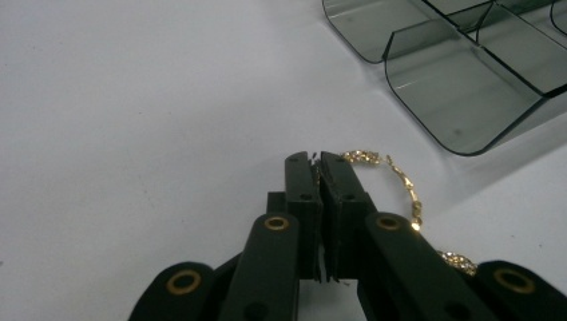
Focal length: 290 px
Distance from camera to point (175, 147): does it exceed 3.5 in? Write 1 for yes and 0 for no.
1
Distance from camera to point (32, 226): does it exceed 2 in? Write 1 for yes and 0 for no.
1
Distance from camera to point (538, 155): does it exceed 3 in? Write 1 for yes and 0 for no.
1
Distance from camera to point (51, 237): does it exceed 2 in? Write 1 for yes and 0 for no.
1
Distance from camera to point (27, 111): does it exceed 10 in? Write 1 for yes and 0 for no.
0
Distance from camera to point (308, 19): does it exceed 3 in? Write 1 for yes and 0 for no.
1
